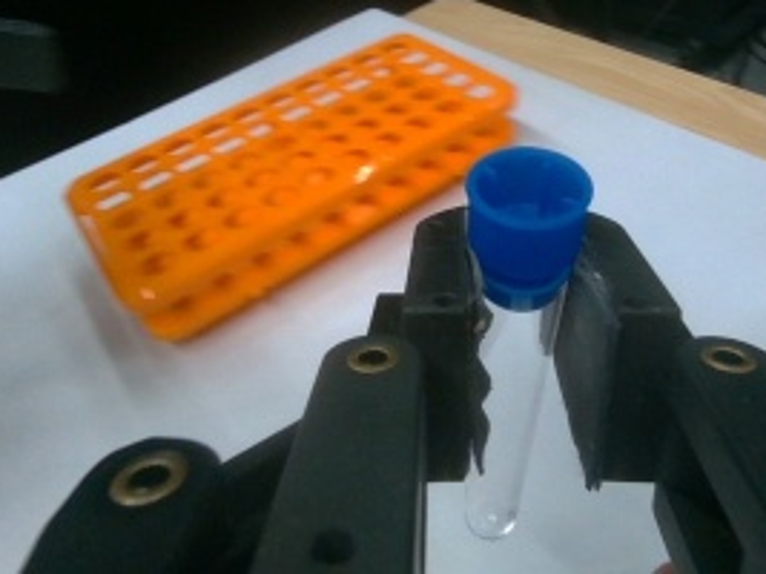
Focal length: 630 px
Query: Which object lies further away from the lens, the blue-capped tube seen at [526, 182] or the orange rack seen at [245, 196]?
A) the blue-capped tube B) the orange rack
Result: B
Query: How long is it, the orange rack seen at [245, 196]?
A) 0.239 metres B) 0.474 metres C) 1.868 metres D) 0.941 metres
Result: A
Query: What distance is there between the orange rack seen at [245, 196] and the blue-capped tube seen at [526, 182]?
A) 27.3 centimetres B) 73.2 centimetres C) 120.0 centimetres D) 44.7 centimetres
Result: A
